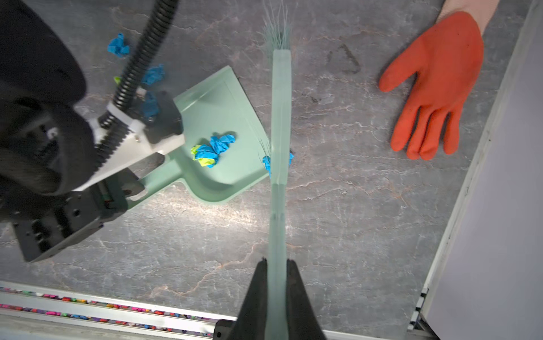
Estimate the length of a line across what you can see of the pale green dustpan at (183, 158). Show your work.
Physical span ≈ 17.0 cm
Edges: (142, 184), (256, 115)
Span in pixels = √((256 − 142)² + (184 − 115)²) = 133 px
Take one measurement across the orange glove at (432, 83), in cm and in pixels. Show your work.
Physical span ≈ 11.5 cm
Edges: (385, 70), (468, 94)
Span in pixels = √((468 − 385)² + (94 − 70)²) = 86 px
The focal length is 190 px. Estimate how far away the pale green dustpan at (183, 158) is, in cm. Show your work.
Depth = focal length × physical span / span in pixels = 190 × 17.0 / 133 = 24.3 cm
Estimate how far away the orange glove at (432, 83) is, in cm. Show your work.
Depth = focal length × physical span / span in pixels = 190 × 11.5 / 86 = 25.4 cm
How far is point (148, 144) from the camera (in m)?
0.16
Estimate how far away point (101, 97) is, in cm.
25.8
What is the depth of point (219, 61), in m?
0.26
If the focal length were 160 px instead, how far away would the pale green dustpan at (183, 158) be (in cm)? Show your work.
Depth = focal length × physical span / span in pixels = 160 × 17.0 / 133 = 20.5 cm
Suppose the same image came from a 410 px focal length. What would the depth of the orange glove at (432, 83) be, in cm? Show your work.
Depth = focal length × physical span / span in pixels = 410 × 11.5 / 86 = 54.8 cm
